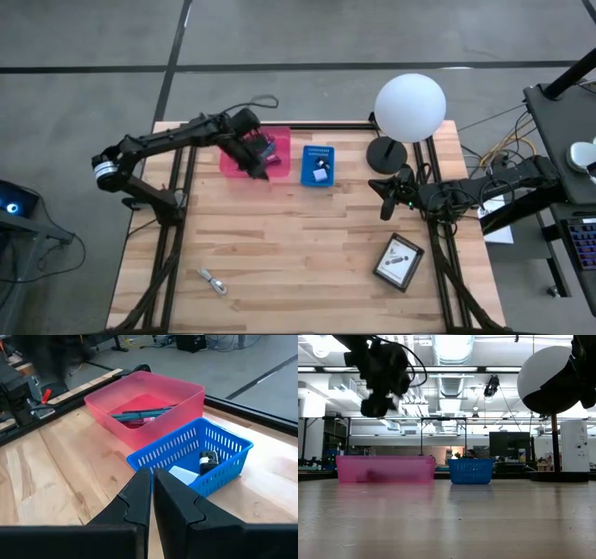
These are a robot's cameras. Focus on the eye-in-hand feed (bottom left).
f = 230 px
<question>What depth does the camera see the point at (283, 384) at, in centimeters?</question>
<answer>Roughly 219.6 centimeters</answer>
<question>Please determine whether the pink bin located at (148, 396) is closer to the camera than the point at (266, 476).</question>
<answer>No</answer>
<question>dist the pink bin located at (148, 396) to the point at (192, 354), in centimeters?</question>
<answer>Roughly 305.3 centimeters</answer>
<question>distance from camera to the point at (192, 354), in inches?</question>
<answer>Roughly 132.9 inches</answer>
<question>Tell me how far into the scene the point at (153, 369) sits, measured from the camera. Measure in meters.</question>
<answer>Roughly 3.280 meters</answer>
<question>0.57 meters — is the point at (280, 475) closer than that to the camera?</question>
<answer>Yes</answer>
